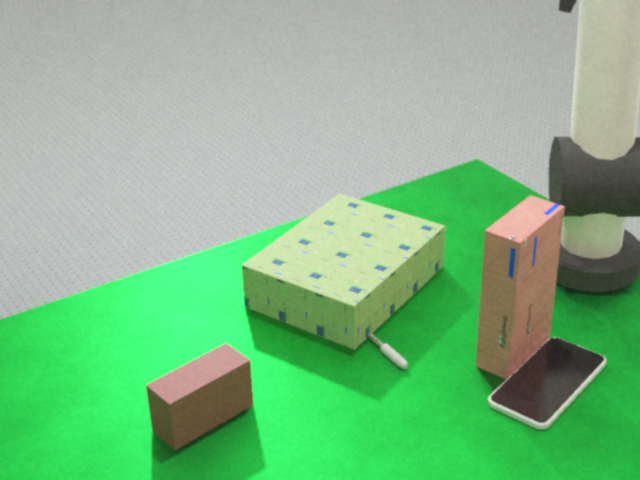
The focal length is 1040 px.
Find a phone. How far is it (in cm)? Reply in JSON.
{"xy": [547, 382], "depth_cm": 113.2}
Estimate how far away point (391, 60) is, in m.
4.015
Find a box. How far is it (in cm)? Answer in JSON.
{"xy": [518, 285], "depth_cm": 108.8}
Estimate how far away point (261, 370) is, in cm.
117.4
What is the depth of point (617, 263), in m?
1.284
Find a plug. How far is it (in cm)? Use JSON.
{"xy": [389, 352], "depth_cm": 118.2}
